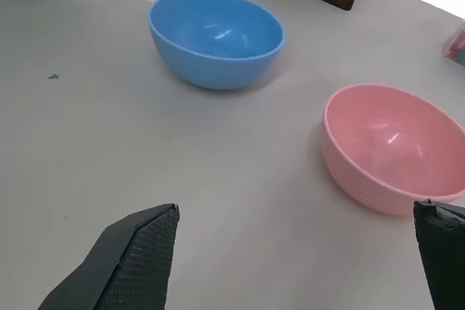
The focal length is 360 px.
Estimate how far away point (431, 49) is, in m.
0.536
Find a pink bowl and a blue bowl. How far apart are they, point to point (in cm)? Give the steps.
Pink bowl: pixel (395, 151), depth ≈ 33.3 cm
Blue bowl: pixel (218, 39), depth ≈ 38.3 cm
Difference across the image ≈ 21.1 cm
Depth difference = 38.3 - 33.3 = 5.0 cm
Distance = √(difference across the image² + depth difference²) = √(21.1² + 5.0²) = 21.7 cm
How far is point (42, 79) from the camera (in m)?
0.316
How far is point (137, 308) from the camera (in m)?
0.071
